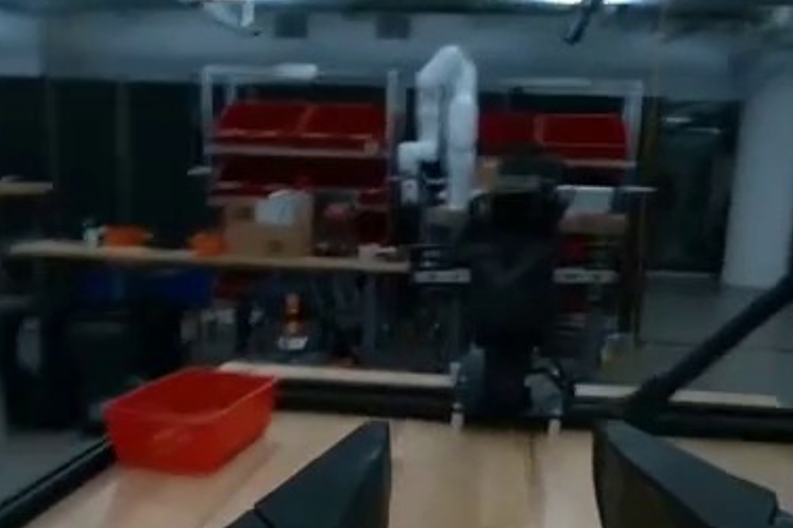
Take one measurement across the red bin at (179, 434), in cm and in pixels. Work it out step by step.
Actual size ≈ 15.2 cm
Edge pixels: (106, 419), (268, 419)
Apparent size = 268 - 106 = 162 px
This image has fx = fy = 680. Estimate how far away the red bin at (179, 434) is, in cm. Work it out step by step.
Distance from the camera = focal length * actual size / apparent size = 680 * 15.2 / 162 = 63.8 cm
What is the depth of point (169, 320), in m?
3.001
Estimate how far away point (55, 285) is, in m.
3.086
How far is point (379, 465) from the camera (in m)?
0.090
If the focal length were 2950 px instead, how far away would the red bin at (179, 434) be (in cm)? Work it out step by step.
Distance from the camera = focal length * actual size / apparent size = 2950 * 15.2 / 162 = 276.8 cm
